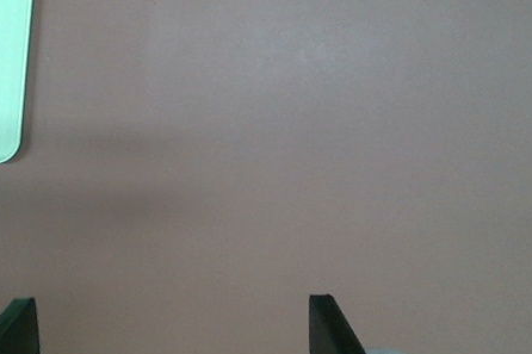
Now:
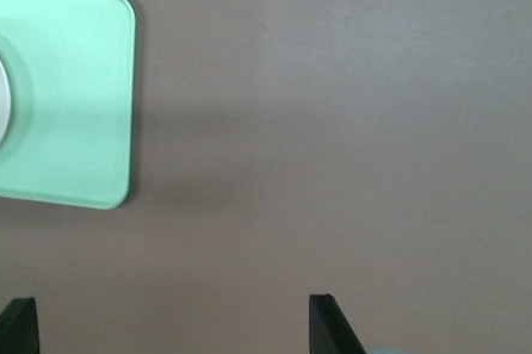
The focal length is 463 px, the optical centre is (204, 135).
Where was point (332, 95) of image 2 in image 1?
[209, 66]
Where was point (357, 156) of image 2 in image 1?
[228, 121]
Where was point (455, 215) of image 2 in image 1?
[306, 173]
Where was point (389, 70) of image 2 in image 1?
[257, 48]
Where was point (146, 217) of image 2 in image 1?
[35, 173]
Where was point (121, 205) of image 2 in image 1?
[11, 161]
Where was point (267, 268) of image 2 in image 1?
[148, 221]
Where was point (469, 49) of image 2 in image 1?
[320, 34]
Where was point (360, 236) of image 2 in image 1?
[229, 191]
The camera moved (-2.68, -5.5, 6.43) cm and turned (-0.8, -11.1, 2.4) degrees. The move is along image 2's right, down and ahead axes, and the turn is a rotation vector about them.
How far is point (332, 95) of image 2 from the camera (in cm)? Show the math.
Same point in image 1: (209, 66)
Lens distortion: small
Corrected for the turn = (209, 66) rotated by (0.8, 11.1, -2.4) degrees = (297, 56)
Shift in y = 56 − 95 = -39 px
Pixels from centre = 56 − 135 = -79 px
Depth = (focal length × move down − pixels from centre × move ahead) / shift = (463 × (-5.5) − (-79) × 6.43) / (-39) = (-2546.5 − (-507.97)) / (-39) = -2038.53 / (-39) = 52.3 cm
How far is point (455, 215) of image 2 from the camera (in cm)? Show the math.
Same point in image 1: (306, 173)
Lens distortion: small
Corrected for the turn = (306, 173) rotated by (0.8, 11.1, -2.4) degrees = (407, 162)
Shift in y = 162 − 215 = -53 px
Pixels from centre = 162 − 135 = 27 px
Depth = (focal length × move down − pixels from centre × move ahead) / shift = (463 × (-5.5) − 27 × 6.43) / (-53) = (-2546.5 − 173.61) / (-53) = -2720.11 / (-53) = 51.3 cm
